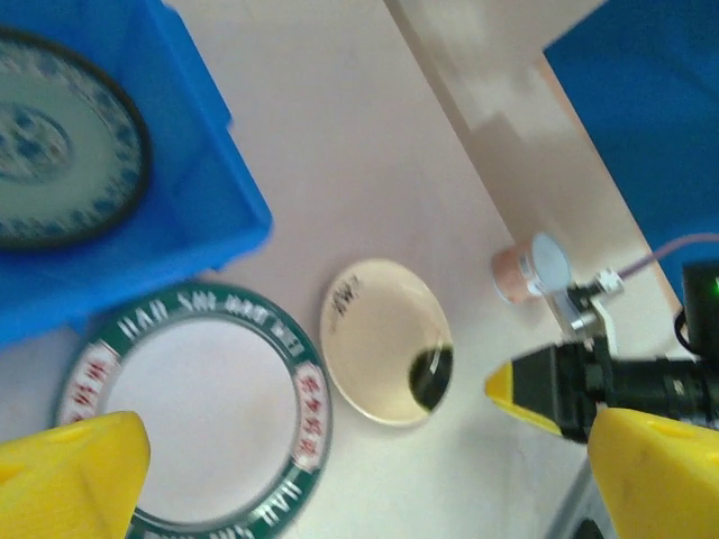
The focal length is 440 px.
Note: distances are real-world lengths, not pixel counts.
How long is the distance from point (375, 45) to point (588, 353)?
45.3 centimetres

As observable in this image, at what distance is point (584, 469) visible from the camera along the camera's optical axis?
21.05 inches

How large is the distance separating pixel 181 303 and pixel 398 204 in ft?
0.880

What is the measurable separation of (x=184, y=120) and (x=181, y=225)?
80mm

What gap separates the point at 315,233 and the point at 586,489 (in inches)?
17.42

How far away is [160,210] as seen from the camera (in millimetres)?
324

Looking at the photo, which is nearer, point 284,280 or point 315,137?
point 284,280

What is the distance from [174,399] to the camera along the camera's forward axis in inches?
11.47

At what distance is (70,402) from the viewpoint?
248mm

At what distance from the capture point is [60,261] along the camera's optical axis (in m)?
0.276

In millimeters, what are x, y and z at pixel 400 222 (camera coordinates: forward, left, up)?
(485, -44, 50)

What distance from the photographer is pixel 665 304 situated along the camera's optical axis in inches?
22.27

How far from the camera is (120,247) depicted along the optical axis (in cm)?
30.0

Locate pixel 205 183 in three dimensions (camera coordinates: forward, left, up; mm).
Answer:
(289, 102, 56)

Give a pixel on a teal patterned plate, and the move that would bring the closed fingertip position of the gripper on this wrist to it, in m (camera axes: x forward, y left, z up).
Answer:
(56, 140), offset (0.195, 0.202, 0.119)

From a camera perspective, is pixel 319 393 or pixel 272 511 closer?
pixel 272 511

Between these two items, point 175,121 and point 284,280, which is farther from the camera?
point 284,280

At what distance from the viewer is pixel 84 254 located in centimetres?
28.6
